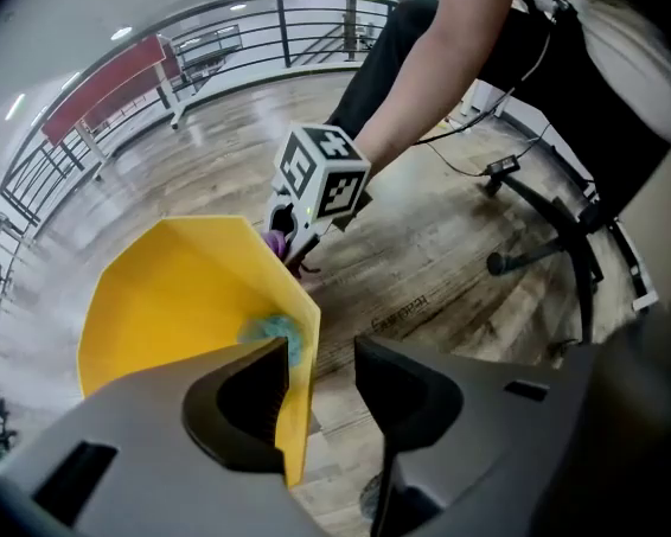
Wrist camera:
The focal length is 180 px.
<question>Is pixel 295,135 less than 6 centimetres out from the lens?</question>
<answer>No</answer>
